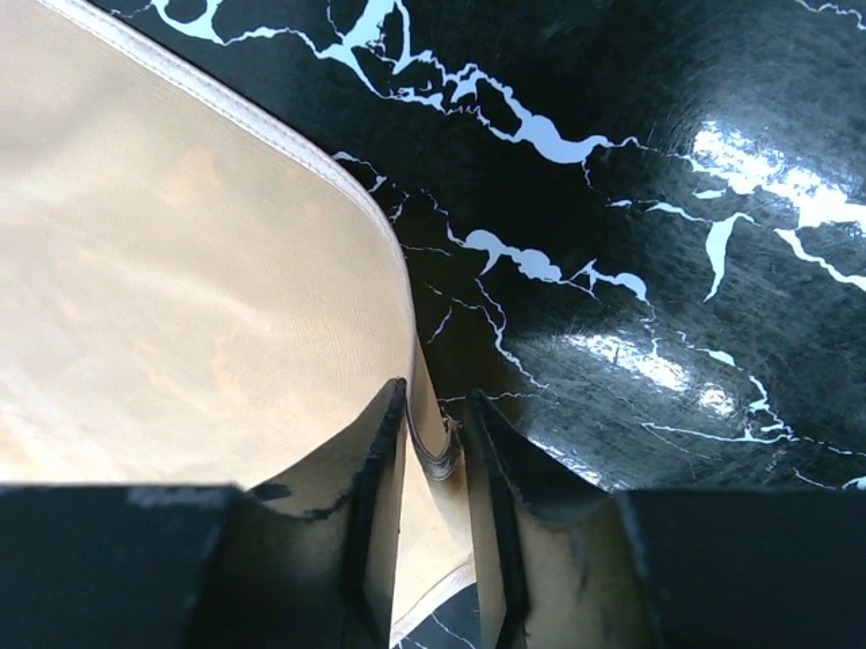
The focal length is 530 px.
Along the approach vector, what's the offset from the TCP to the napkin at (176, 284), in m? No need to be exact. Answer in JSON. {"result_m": 0.06}
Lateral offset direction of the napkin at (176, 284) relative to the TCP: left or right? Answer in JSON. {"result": "left"}
